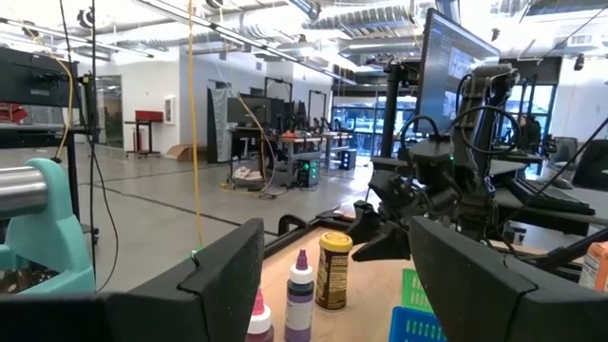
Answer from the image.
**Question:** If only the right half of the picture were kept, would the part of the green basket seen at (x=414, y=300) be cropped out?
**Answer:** No

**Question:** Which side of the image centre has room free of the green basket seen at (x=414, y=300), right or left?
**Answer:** Left

